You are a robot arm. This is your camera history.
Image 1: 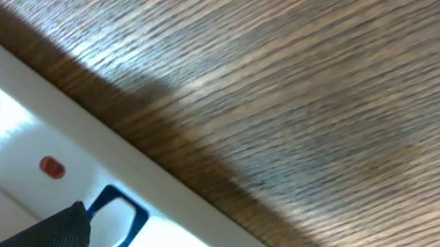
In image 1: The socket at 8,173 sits 3.0 inches from the gripper's fingertips.
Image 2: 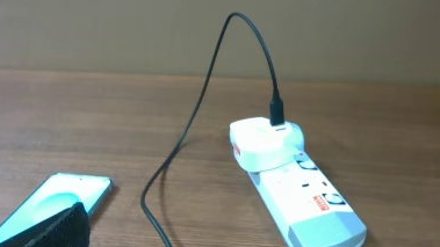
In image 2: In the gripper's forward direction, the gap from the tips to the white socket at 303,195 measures 7.9 inches.
